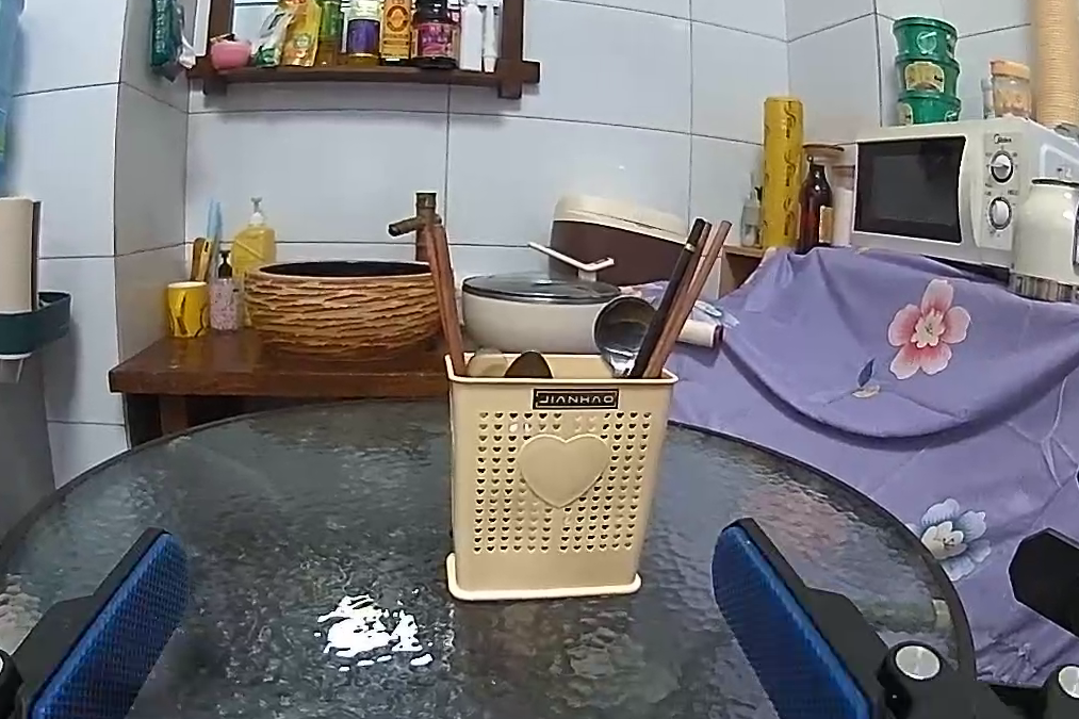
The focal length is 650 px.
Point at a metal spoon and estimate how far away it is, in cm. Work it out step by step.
Position in the image: (622, 328)
Edges: (607, 360), (635, 296)
Size in the image = √((635 - 607)² + (360 - 296)²) = 70 px
Actual size ≈ 4.9 cm
Distance from the camera = focal length · actual size / size in the image = 650 · 4.9 / 70 = 45.5 cm
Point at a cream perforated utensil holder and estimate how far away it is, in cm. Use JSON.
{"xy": [558, 477], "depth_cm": 39.9}
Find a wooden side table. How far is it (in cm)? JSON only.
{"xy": [263, 365], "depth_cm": 104.8}
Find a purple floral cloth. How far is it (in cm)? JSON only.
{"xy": [934, 371], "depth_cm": 77.3}
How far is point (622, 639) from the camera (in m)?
0.373
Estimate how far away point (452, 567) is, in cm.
44.6
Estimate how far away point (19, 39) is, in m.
0.899
